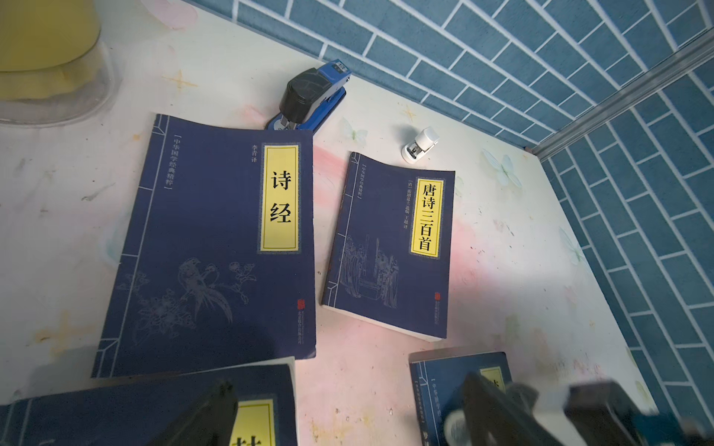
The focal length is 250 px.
To guard the small white stapler at (420,143) against a sideways collision with the blue stapler at (312,97), on which side of the small white stapler at (420,143) should a bumper go, right or left?
A. right
B. left
B. left
Which of the blue stapler at (312,97) or the small white stapler at (420,143) could the wrist camera touch with a longer straight move?
A. the blue stapler
B. the small white stapler
B. the small white stapler
If I rotate the picture 270 degrees clockwise, is the gripper above or below the small white stapler at (420,143)?
A. below
B. above
A. below
